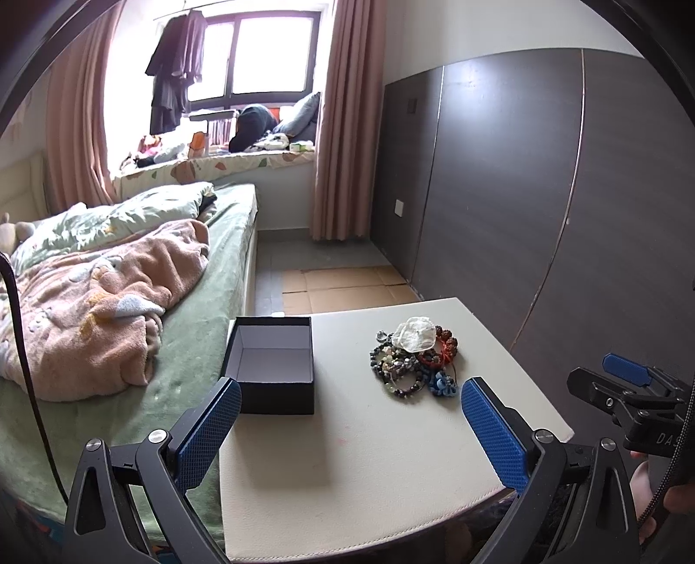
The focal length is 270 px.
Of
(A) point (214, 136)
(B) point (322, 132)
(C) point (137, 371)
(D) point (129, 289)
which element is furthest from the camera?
(A) point (214, 136)

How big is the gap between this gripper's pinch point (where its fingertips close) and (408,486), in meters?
0.19

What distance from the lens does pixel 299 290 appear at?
1354mm

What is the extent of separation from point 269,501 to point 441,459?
18.9 centimetres

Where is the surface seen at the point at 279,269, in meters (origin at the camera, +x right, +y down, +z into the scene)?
(-0.409, -0.191, 1.532)

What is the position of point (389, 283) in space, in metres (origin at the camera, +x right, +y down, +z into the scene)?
(0.225, -0.104, 1.483)

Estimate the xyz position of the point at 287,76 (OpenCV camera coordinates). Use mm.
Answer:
(-605, -2211, 1868)

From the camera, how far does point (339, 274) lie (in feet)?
4.99

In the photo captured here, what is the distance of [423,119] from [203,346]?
136.2 cm

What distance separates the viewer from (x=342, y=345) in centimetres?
40.0

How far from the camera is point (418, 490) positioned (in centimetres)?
21.7

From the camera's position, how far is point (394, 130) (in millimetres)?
1388

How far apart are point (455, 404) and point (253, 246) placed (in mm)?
1115

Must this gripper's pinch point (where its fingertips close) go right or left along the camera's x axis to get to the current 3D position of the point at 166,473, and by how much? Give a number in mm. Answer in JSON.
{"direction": "left", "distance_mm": 47}

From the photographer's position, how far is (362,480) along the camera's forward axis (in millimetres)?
228

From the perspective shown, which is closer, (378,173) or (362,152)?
(362,152)

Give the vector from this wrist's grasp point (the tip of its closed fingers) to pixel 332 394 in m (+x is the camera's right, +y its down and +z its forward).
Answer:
(-0.022, 0.082, 0.192)

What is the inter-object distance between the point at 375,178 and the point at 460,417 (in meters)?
1.79

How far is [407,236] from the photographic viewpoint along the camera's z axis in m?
1.44

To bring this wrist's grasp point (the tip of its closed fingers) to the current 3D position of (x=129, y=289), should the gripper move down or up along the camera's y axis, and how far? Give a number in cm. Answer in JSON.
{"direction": "up", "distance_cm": 5.6}

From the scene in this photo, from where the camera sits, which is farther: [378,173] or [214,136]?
[214,136]

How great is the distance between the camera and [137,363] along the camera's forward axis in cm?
27.4

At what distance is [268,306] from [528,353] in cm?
109.1

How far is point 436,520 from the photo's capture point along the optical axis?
0.607 feet

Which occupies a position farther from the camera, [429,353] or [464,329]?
[464,329]

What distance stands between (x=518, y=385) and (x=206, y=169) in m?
1.91

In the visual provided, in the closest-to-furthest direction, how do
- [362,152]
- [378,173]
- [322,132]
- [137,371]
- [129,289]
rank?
1. [137,371]
2. [129,289]
3. [322,132]
4. [362,152]
5. [378,173]
